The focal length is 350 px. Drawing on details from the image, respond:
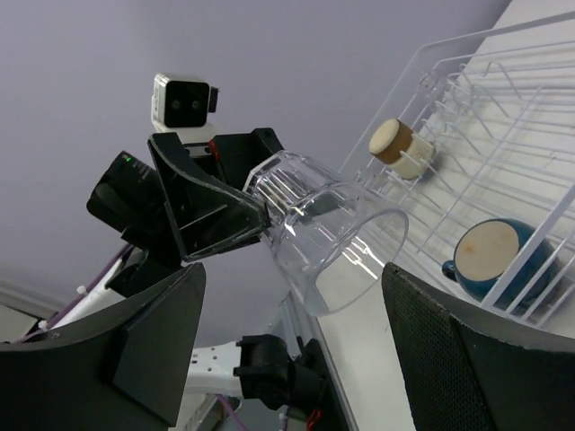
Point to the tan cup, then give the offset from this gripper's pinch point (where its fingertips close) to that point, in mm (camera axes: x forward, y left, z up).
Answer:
(402, 148), offset (409, -171, 133)

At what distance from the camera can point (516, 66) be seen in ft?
1.727

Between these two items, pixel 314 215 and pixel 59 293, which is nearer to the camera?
pixel 314 215

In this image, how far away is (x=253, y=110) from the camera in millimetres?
663

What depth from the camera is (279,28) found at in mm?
614

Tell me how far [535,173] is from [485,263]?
178 millimetres

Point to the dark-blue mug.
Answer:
(493, 256)

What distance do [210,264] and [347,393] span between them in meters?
0.405

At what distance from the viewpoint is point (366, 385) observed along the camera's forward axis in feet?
1.611

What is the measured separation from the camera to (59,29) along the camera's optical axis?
0.562m

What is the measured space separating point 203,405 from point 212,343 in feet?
0.513

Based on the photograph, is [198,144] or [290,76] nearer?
[198,144]

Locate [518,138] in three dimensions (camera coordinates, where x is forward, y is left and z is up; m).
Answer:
(0.460, -0.295, 0.108)

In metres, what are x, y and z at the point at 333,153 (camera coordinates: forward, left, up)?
(0.722, -0.080, 0.139)

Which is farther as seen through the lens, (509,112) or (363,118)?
(363,118)

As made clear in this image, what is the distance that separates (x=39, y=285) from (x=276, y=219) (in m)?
0.745

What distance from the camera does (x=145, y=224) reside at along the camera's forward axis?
344mm

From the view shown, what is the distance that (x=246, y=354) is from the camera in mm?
511

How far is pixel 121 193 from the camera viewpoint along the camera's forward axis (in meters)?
0.327
